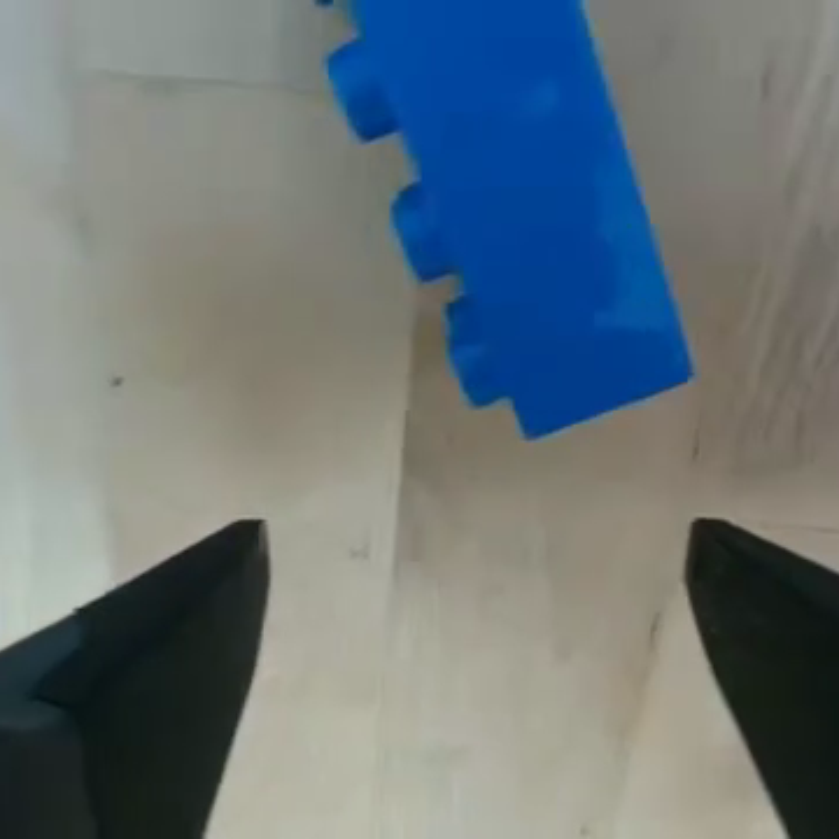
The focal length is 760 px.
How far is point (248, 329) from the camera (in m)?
0.11
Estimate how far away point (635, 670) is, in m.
0.13
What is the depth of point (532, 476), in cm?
11.4
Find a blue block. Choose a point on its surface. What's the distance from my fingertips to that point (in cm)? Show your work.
Where the fingertips would meet: at (484, 559), depth ≈ 11.0 cm
Blue block: at (467, 73), depth ≈ 7.2 cm
Ahead = object depth - fingertip depth = 7.2 - 11.0 = -3.8 cm
Right of the fingertips ≈ -0.5 cm
Down from the fingertips ≈ -5.3 cm
Distance = √(ahead² + right² + down²) = √((-3.8)² + (-0.5)² + (-5.3)²) = 6.5 cm
